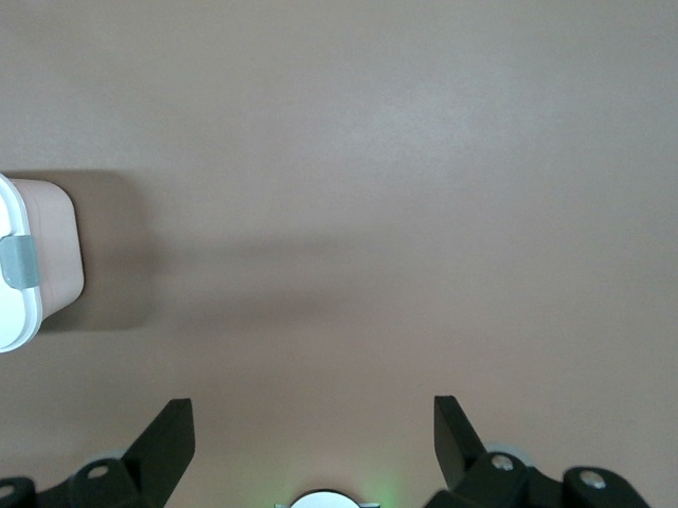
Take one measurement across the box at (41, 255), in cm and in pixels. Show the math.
Real span ≈ 19.5 cm
Edges: (41, 181), (41, 322)
Span in the image = 322 − 181 = 141 px
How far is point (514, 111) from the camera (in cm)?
58.2
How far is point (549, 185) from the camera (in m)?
0.60
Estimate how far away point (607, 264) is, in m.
0.62
